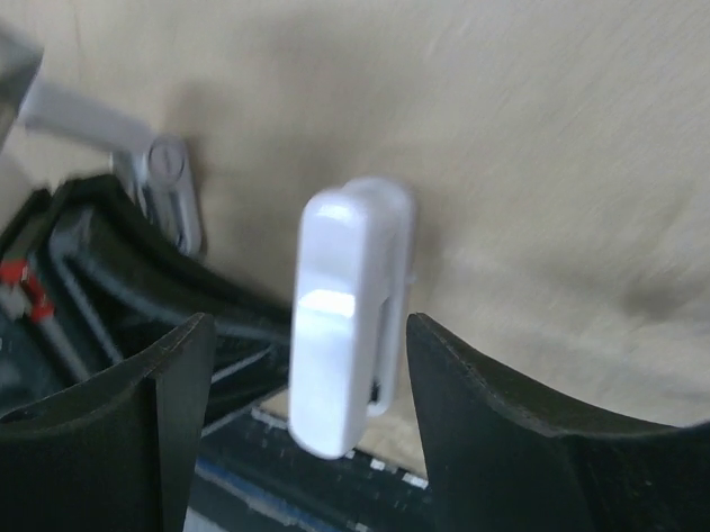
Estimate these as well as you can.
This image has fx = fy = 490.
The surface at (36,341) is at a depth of 0.14 meters.
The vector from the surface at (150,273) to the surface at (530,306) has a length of 0.13 meters.
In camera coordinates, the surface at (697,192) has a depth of 0.14 meters.
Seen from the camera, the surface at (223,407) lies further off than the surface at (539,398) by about 0.11 meters.
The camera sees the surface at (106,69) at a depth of 0.24 meters.
